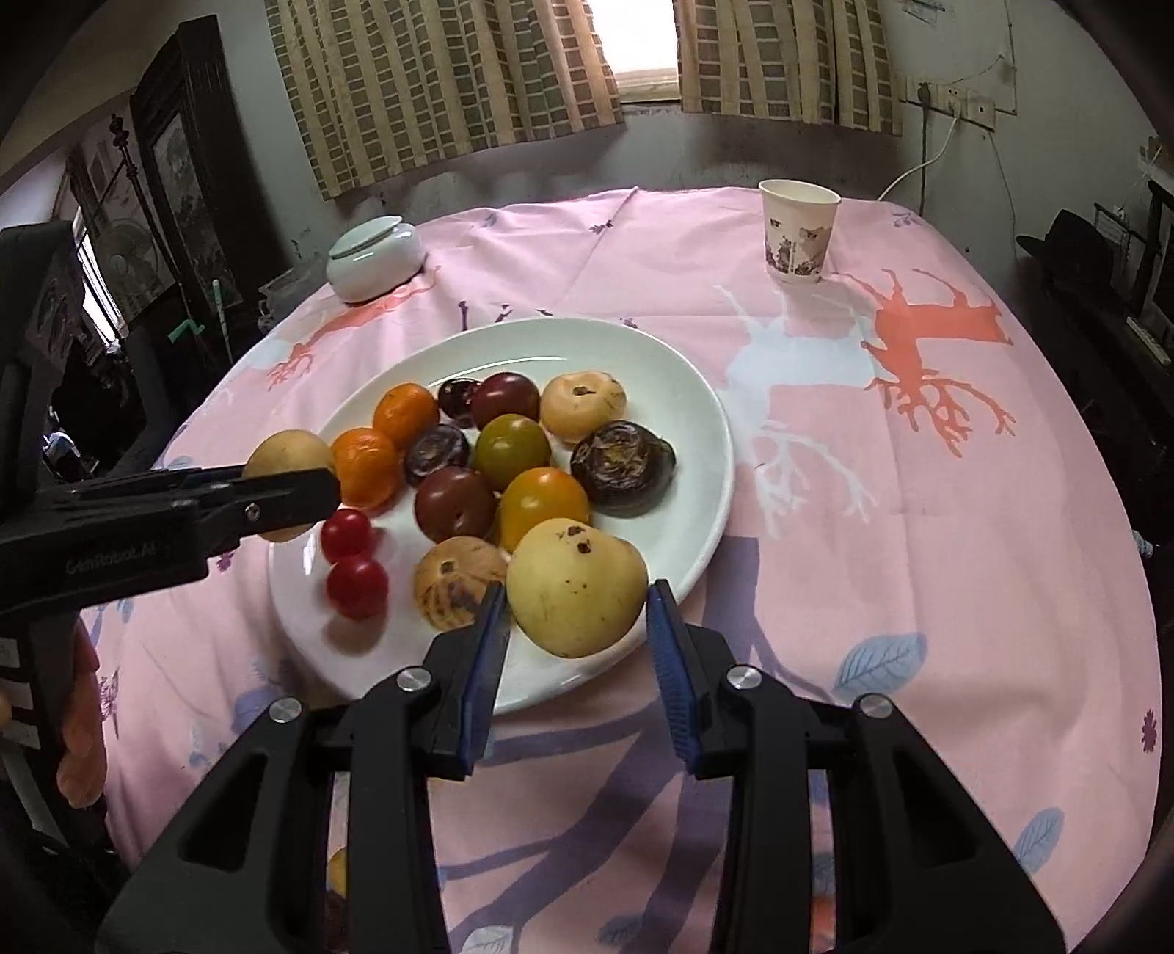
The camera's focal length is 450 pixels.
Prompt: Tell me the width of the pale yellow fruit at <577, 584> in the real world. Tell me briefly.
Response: Approximately 3.6 cm.

